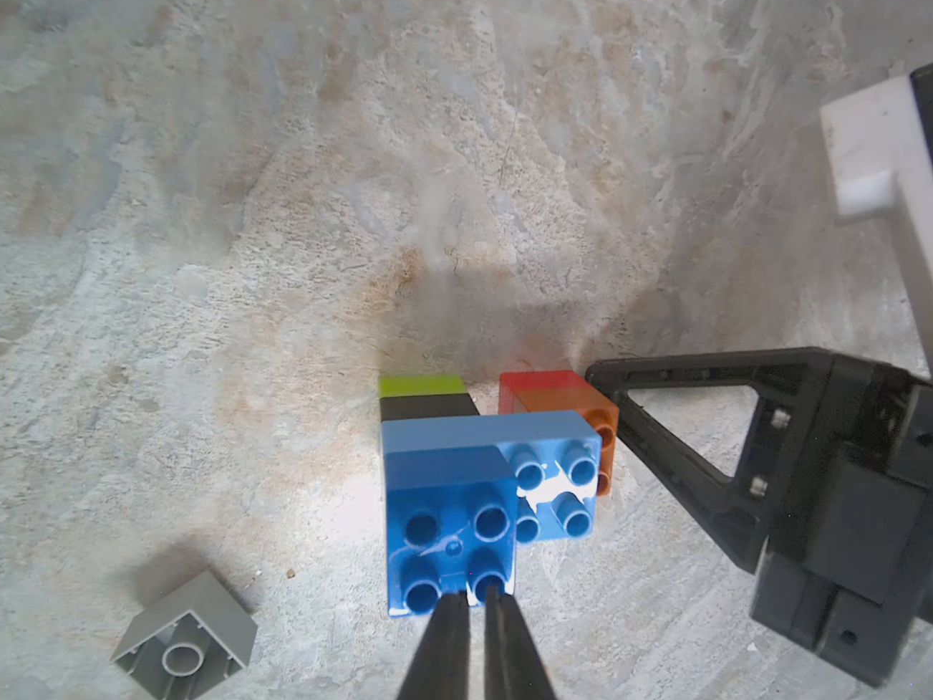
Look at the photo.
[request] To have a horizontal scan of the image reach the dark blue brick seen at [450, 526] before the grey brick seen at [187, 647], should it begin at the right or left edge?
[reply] right
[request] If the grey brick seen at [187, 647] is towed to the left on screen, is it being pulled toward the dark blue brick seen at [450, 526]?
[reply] no
